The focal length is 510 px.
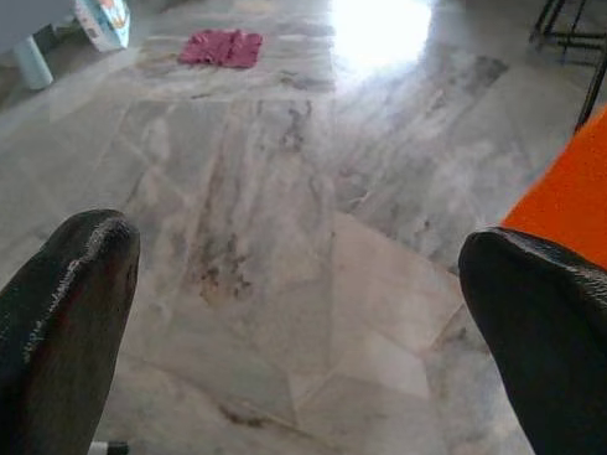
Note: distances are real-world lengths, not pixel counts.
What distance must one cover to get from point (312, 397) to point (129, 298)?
0.83 meters

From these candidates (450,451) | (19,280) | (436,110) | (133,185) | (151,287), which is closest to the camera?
(19,280)

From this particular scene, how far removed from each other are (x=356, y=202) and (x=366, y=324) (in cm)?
33.3

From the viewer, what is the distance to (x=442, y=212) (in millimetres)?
1186

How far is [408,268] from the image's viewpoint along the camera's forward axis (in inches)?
42.20

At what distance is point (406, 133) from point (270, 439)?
0.89 meters

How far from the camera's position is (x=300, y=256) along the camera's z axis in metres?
1.09

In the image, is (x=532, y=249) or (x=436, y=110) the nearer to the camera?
(x=532, y=249)

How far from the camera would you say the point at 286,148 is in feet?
4.42

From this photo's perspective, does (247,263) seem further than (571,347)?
Yes

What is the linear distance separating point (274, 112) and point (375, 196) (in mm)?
441

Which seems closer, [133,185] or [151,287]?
[151,287]

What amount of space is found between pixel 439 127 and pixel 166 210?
774 millimetres

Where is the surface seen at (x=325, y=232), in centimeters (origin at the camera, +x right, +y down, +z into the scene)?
(4.8, 1.1, 113.8)

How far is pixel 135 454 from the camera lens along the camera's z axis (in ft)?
2.67

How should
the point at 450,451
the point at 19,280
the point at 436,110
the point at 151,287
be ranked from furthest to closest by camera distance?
the point at 436,110 > the point at 151,287 > the point at 450,451 > the point at 19,280

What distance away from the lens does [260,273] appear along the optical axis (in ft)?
3.46

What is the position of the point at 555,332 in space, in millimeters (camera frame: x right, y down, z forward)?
(37, 15, 76)

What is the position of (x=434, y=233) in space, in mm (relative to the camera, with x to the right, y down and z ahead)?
(289, 13, 1140)

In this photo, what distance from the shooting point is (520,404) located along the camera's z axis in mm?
88

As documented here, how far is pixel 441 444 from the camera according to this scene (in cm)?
83.5

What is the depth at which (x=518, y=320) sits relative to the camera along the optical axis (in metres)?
0.09

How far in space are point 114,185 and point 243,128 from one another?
38.8 cm
